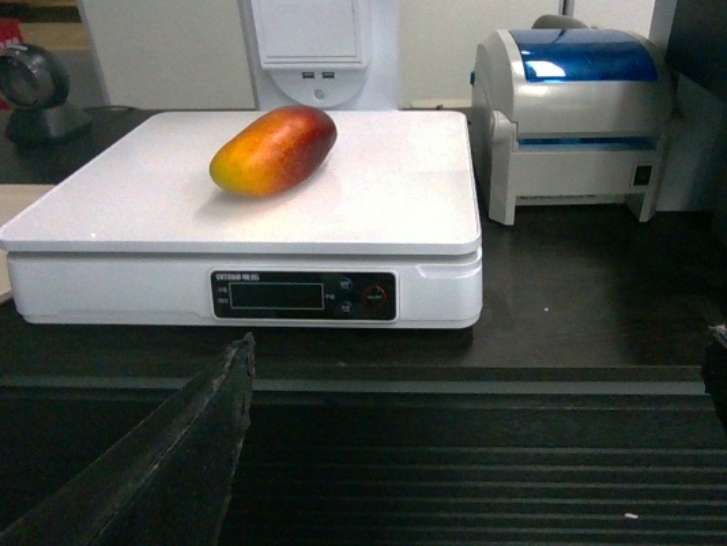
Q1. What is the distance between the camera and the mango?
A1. 420 millimeters.

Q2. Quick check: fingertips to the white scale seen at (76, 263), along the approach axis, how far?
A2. 249 millimeters.

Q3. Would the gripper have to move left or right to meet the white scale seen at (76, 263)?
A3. Left.

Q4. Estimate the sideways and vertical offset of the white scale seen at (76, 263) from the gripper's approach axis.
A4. Left by 260 millimeters, down by 147 millimeters.

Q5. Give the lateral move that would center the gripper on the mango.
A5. Left by 119 millimeters.

